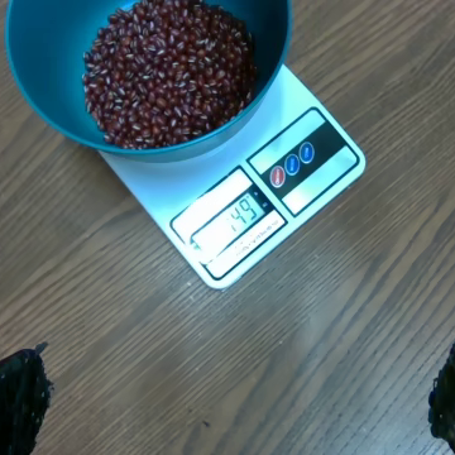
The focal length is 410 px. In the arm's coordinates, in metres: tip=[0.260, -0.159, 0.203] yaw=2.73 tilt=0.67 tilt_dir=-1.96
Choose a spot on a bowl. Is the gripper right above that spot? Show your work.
Bowl: pixel (51, 25)
Going straight down, the gripper lands at: (251, 335)
Offset right in the image: about -0.131 m
Offset up in the image: about 0.198 m
Image right, in the arm's axes = (cos(yaw), sin(yaw)) = (cos(2.73), sin(2.73)) = (-0.916, 0.400)
Image up, in the arm's axes = (-sin(yaw), cos(yaw)) = (-0.400, -0.916)
Move = offset right * image right + offset up * image up = -0.131 * (-0.916, 0.400) + 0.198 * (-0.400, -0.916) = (0.041, -0.234) m
Target = tip + move = (0.260, -0.159) + (0.041, -0.234) = (0.301, -0.393) m
Length of the move = sqrt(0.041^2 + (-0.234)^2) = 0.238 m
Lined up (within 0.02 m)? 0.238 >= 0.02, so no
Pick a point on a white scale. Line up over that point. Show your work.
White scale: pixel (228, 201)
Going straight down, the gripper lands at: (251, 335)
Offset right in the image: about -0.017 m
Offset up in the image: about 0.095 m
Image right, in the arm's axes = (cos(yaw), sin(yaw)) = (cos(2.73), sin(2.73)) = (-0.916, 0.400)
Image up, in the arm's axes = (-sin(yaw), cos(yaw)) = (-0.400, -0.916)
Move = offset right * image right + offset up * image up = -0.017 * (-0.916, 0.400) + 0.095 * (-0.400, -0.916) = (-0.022, -0.094) m
Target = tip + move = (0.260, -0.159) + (-0.022, -0.094) = (0.238, -0.253) m
Length of the move = sqrt((-0.022)^2 + (-0.094)^2) = 0.097 m
Lined up already (within 0.02 m)? 0.097 >= 0.02, so no
